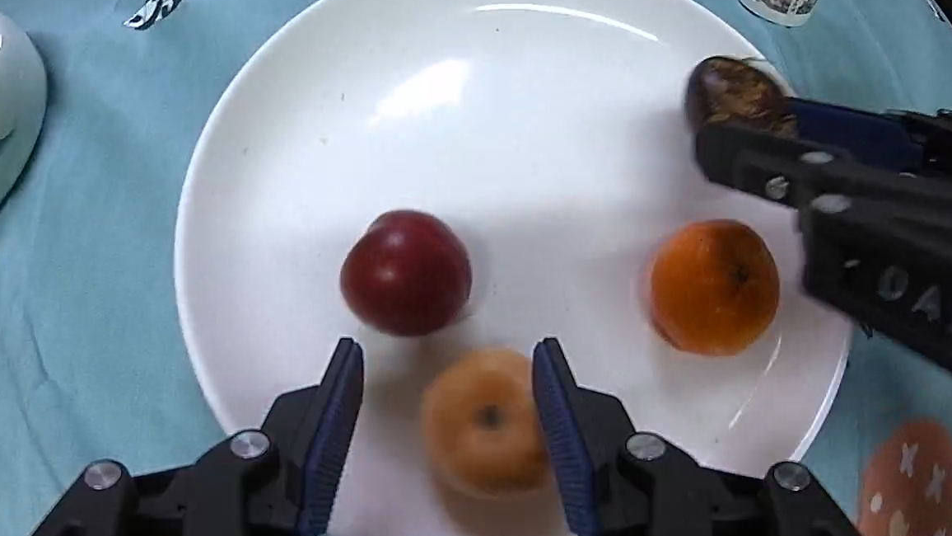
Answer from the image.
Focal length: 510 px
Would a gripper moving from the bright orange mandarin @ column 712, row 285 to the blurred round tan-orange fruit @ column 487, row 433 need to go leftward in the frame? Return JSON.
=> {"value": "yes"}
Sweeping upward from the bottom border of the picture, would the dark red plum be reached after the blurred round tan-orange fruit @ column 487, row 433? Return JSON.
=> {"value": "yes"}
If this photo were flipped vertically, which side of the dark red plum would the bright orange mandarin @ column 712, row 285 appear on, left or right? Return JSON.
=> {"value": "right"}
